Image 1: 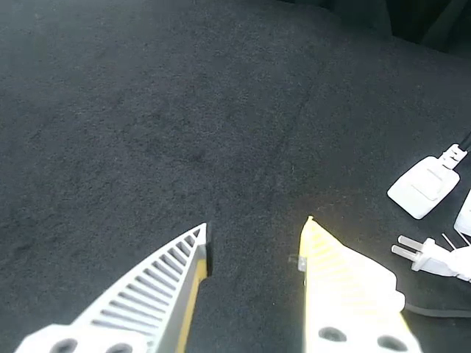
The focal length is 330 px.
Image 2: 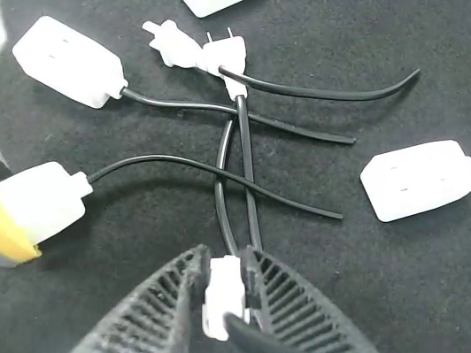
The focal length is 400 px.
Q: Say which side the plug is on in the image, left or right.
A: Left
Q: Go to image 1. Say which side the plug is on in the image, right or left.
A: Right
